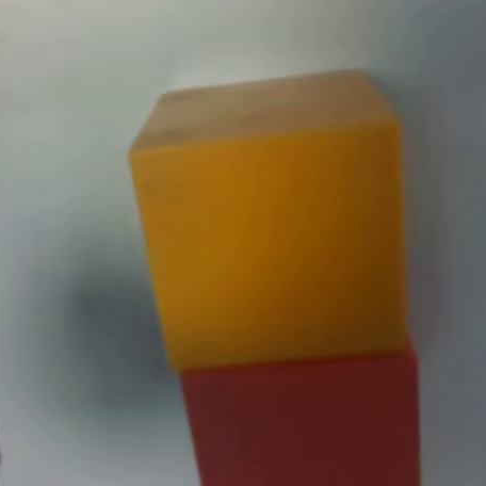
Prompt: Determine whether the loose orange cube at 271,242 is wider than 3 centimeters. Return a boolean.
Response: True

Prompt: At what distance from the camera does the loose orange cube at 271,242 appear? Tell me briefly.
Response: The z-distance from the camera to the loose orange cube at 271,242 is 106 millimeters.

